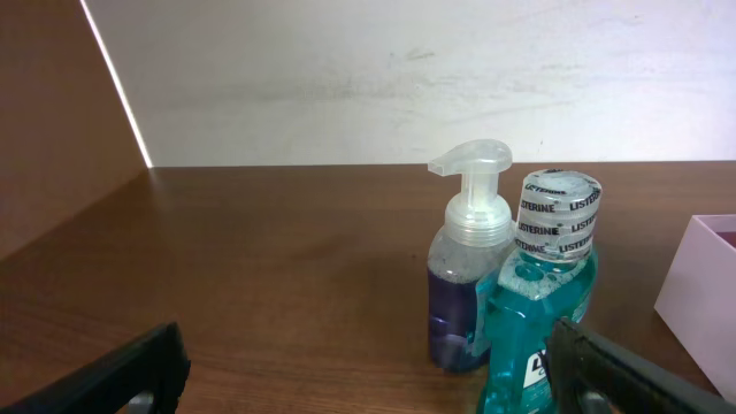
Depth estimate for the mouthwash bottle at pixel (541,293), please. I need it in millimeters. Reply in plain English.
The mouthwash bottle at pixel (541,293) is at a depth of 162 millimetres.
Does the ray from the fingers go within 50 millimetres of the mouthwash bottle at pixel (541,293)?
No
